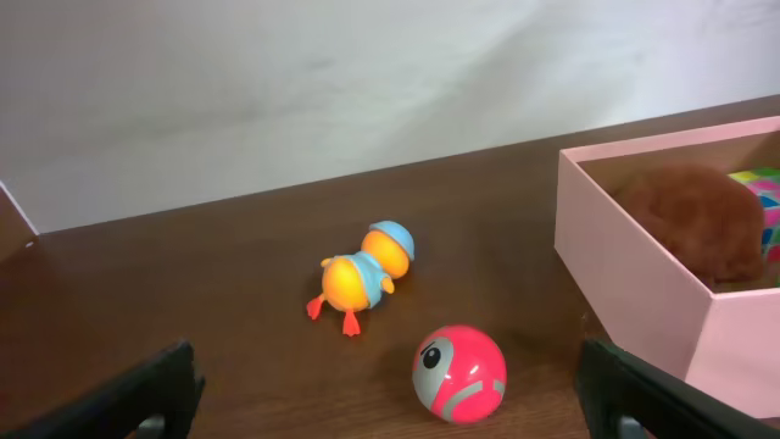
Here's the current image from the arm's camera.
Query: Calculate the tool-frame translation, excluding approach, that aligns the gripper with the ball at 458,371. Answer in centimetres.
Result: Right by 3.9 centimetres, down by 10.4 centimetres.
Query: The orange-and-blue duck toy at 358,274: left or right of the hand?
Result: Left.
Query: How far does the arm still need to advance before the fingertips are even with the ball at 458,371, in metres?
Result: 0.093 metres.
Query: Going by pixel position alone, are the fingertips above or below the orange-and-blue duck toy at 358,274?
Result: Below.
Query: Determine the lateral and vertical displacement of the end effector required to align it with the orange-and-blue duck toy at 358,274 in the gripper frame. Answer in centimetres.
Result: Left by 2.8 centimetres, down by 11.6 centimetres.
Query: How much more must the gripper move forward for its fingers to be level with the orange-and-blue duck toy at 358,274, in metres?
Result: 0.210 metres.
